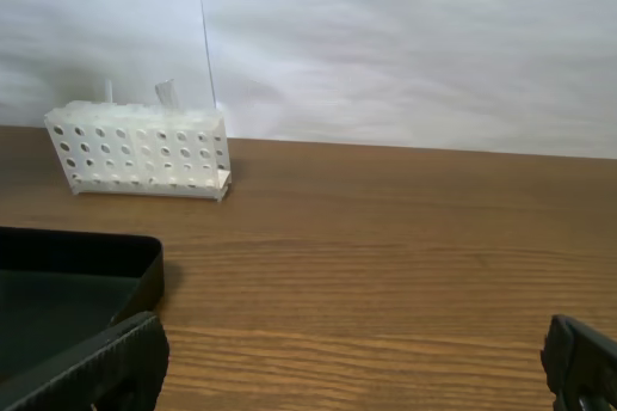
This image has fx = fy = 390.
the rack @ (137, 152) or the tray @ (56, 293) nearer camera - The tray
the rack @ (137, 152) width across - 10.2 centimeters
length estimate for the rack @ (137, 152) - 18.9 centimeters
